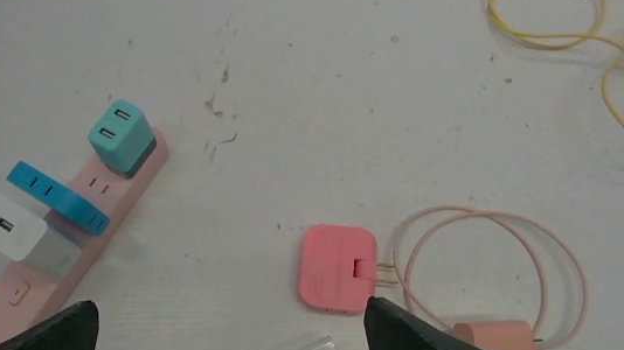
Of the pink power strip and the teal plug near (x=122, y=137), the object closer to the gripper's fingertips is the teal plug.
camera-frame move from the white plug near (x=7, y=226) to the teal plug near (x=122, y=137): 0.065 meters right, 0.063 meters up and 0.028 meters forward
